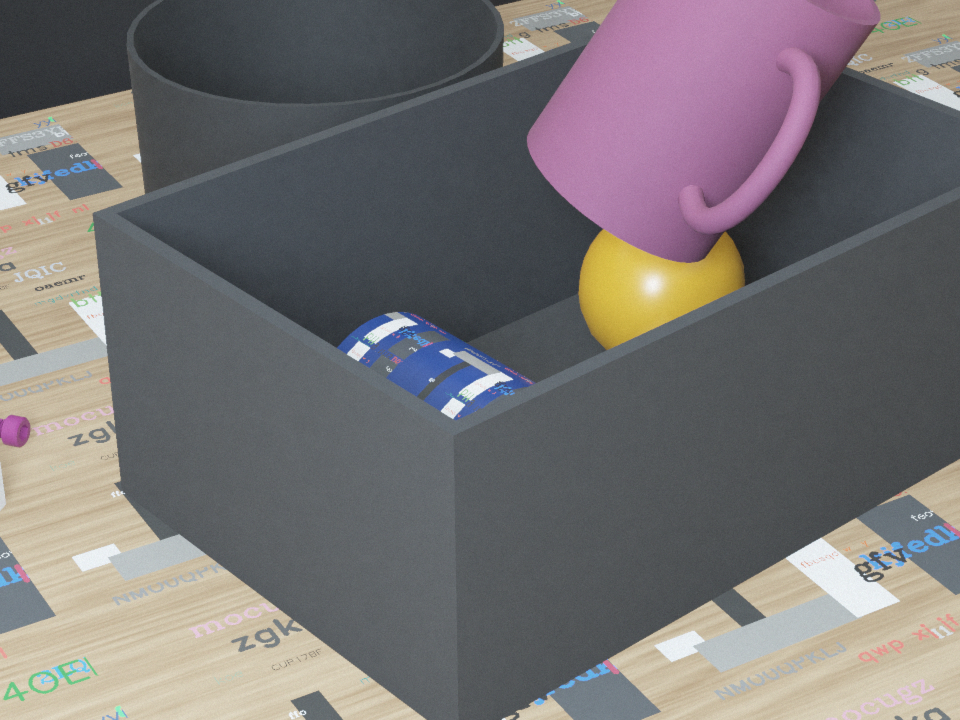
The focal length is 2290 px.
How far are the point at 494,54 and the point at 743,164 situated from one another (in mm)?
191

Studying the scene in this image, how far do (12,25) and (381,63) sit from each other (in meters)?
0.427

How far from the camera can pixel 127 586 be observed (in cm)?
83.1

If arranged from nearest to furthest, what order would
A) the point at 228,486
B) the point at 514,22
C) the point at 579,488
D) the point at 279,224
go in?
the point at 579,488, the point at 228,486, the point at 279,224, the point at 514,22

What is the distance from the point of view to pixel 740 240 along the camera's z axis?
3.302 feet

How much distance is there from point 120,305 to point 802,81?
0.845 feet

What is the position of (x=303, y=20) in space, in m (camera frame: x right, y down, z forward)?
(-0.086, -0.166, 1.119)

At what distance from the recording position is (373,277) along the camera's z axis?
922 millimetres

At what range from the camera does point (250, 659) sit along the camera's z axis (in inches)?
31.24

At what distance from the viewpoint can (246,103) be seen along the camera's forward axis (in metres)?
0.966

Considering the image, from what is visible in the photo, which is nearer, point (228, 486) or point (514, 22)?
point (228, 486)

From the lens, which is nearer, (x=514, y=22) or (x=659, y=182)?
(x=659, y=182)

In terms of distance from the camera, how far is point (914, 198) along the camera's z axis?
919 mm

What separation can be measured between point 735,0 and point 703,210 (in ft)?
0.253

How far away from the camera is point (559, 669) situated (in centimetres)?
77.5

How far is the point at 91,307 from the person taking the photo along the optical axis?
3.314ft

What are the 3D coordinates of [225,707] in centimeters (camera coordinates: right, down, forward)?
(-8.6, 11.7, 77.1)
